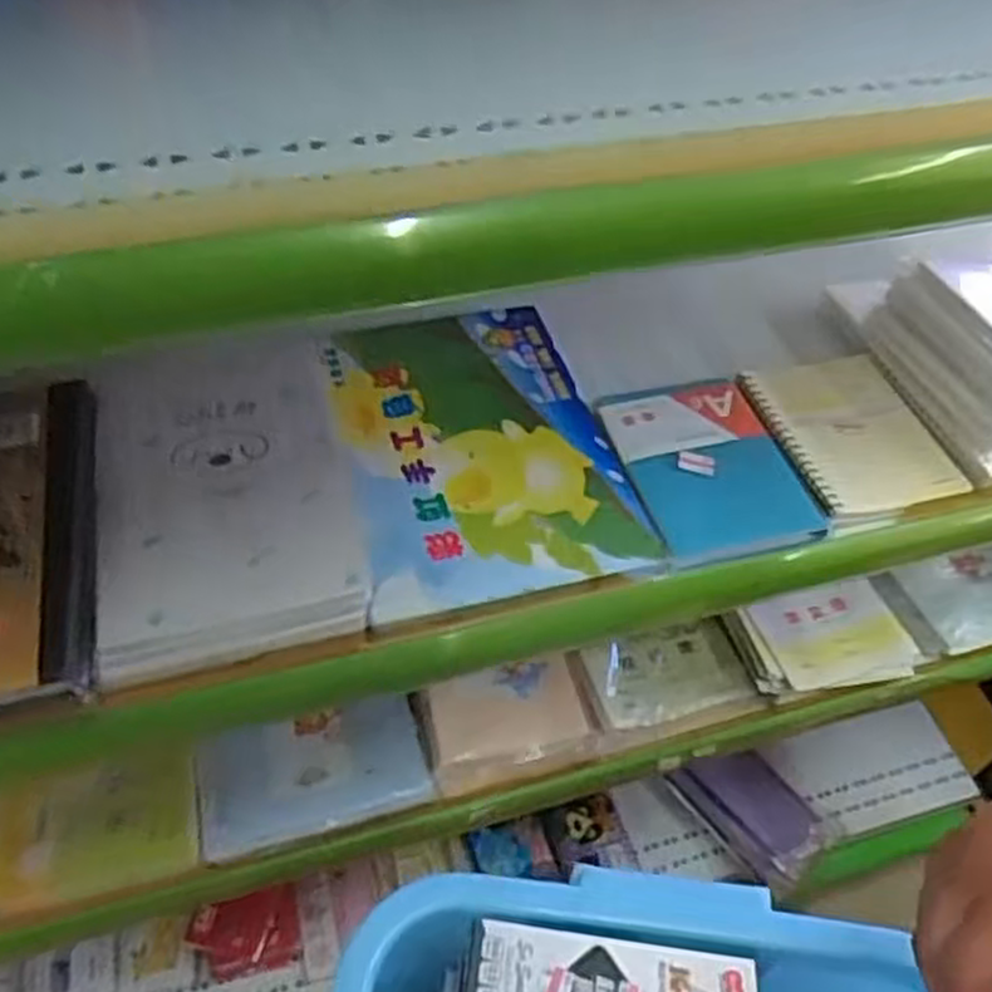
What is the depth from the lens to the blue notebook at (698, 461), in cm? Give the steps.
Edges: (597, 403), (826, 531)
Actual span across the view ~ 17.5 cm
Span in pixels = sqrt((826 - 597)**2 + (531 - 403)**2) = 262 px
Focal length ~ 930 px
Depth = focal length * actual span / span in pixels = 930 * 17.5 / 262 = 62.1 cm
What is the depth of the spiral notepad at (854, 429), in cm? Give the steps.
Edges: (738, 379), (972, 490)
Actual span across the view ~ 18.2 cm
Span in pixels = sqrt((972 - 738)**2 + (490 - 379)**2) = 259 px
Depth = focal length * actual span / span in pixels = 930 * 18.2 / 259 = 65.4 cm
